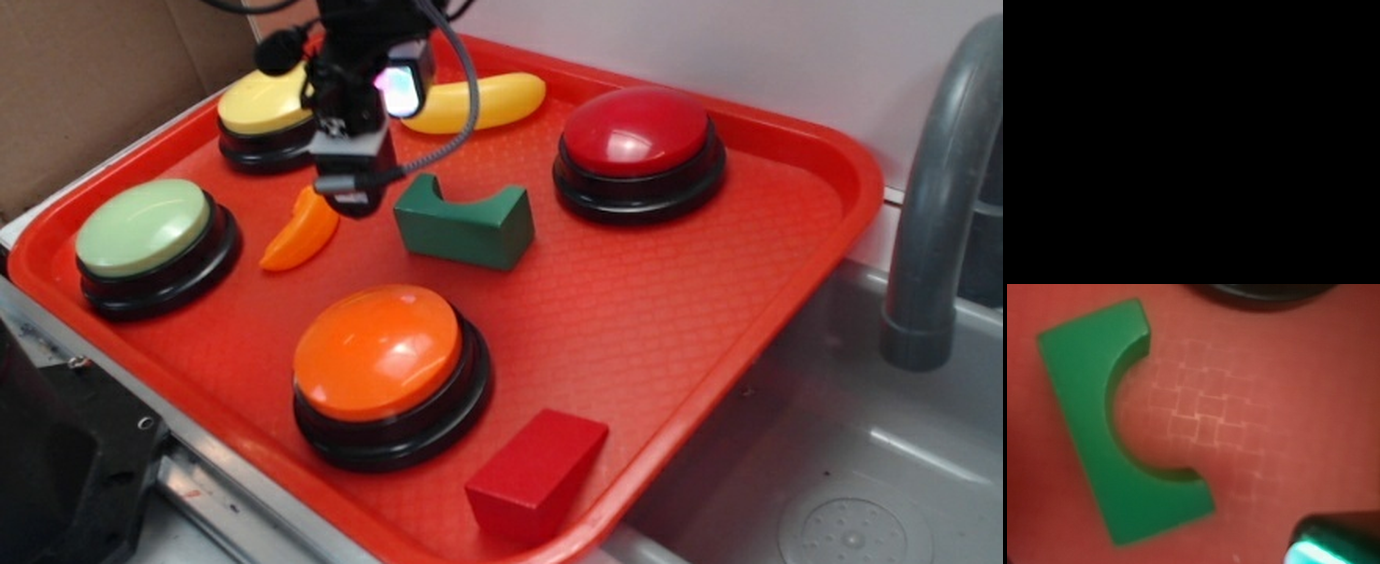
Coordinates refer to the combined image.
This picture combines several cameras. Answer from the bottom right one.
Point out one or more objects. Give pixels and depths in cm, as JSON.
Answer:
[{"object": "block", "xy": [1103, 438], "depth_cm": 8.9}]

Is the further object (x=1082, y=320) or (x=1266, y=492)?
(x=1266, y=492)

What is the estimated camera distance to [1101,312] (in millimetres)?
90

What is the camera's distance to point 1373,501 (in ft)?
0.444

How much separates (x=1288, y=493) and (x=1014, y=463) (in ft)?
0.317

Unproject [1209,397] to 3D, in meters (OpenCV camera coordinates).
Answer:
(0.006, -0.009, 0.126)

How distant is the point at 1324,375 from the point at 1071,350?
90 mm

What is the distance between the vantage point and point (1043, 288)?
0.118 metres

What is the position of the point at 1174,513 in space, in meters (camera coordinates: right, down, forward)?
(-0.005, 0.023, 0.091)

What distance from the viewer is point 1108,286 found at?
0.398 ft

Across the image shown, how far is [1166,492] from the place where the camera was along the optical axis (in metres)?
0.091

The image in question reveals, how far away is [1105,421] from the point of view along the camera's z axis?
8.9cm

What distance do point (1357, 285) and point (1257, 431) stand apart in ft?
0.220

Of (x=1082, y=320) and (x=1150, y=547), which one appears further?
(x=1150, y=547)

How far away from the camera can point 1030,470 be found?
11.6 centimetres

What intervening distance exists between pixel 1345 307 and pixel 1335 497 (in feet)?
0.229

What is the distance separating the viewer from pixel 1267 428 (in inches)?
5.09
